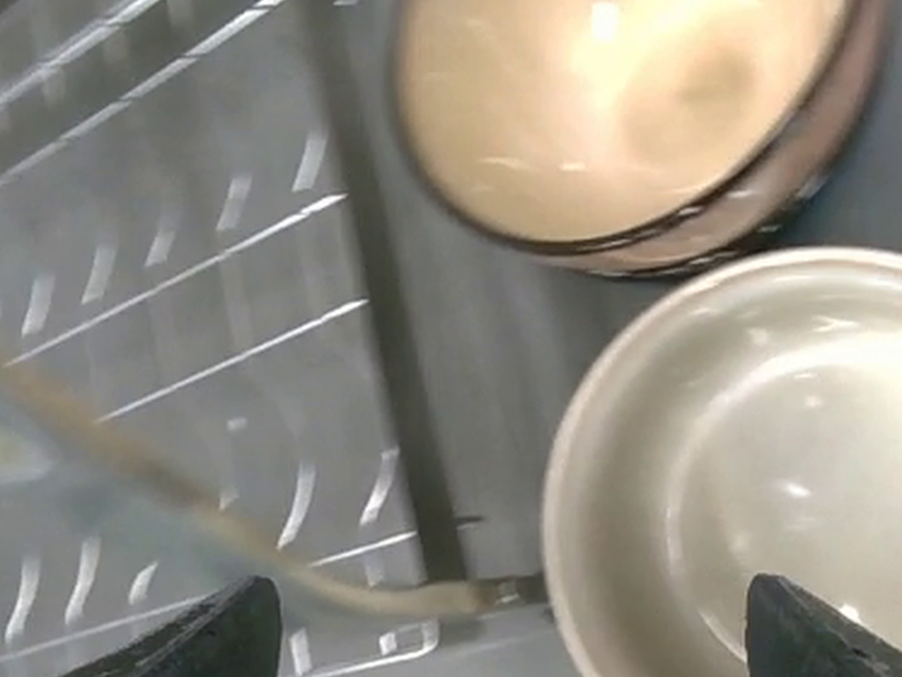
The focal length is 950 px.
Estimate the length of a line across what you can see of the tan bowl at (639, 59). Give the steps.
Actual size ≈ 12.2 cm
Opposite edges: (395, 76), (874, 76)
Size in the image = 874 − 395 = 479 px
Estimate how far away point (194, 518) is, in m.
0.165
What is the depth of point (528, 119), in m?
0.268
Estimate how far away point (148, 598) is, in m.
0.424
